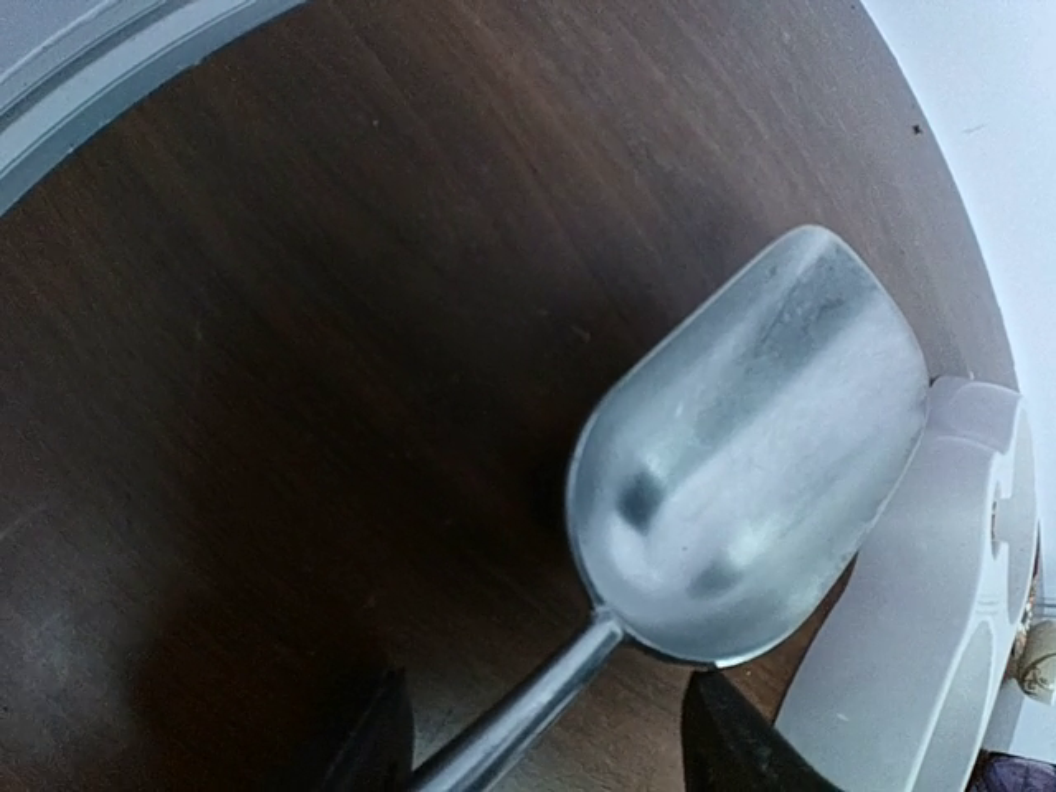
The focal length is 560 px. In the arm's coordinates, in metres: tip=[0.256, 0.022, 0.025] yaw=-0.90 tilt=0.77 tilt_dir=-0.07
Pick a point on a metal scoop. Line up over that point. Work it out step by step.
Metal scoop: pixel (738, 462)
Where the gripper would land: (498, 671)
Gap right in the image ≈ 0.025 m
Gap up in the image ≈ 0.044 m
Image right, in the arm's axes = (cos(yaw), sin(yaw)) = (cos(-0.90), sin(-0.90)) = (0.622, -0.783)
Image up, in the arm's axes = (-sin(yaw), cos(yaw)) = (0.783, 0.622)
Move = gap right × image right + gap up × image up = 0.025 × (0.622, -0.783) + 0.044 × (0.783, 0.622) = (0.050, 0.008) m
New position = tip + move = (0.256, 0.022) + (0.050, 0.008) = (0.306, 0.030) m
Length of the move = √(0.050² + 0.008²) = 0.051 m
Already lined up (within 0.02 m)? 0.051 ≥ 0.02, so no
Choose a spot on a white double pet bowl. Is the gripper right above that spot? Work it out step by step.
White double pet bowl: pixel (888, 702)
Where the gripper would land: (498, 671)
Gap right in the image ≈ 0.127 m
Gap up in the image ≈ -0.037 m
Image right, in the arm's axes = (cos(yaw), sin(yaw)) = (cos(-0.90), sin(-0.90)) = (0.622, -0.783)
Image up, in the arm's axes = (-sin(yaw), cos(yaw)) = (0.783, 0.622)
Move = gap right × image right + gap up × image up = 0.127 × (0.622, -0.783) + (-0.037) × (0.783, 0.622) = (0.050, -0.122) m
New position = tip + move = (0.256, 0.022) + (0.050, -0.122) = (0.306, -0.100) m
Length of the move = √(0.050² + (-0.122)²) = 0.132 m
Lined up (within 0.02 m)? 0.132 ≥ 0.02, so no
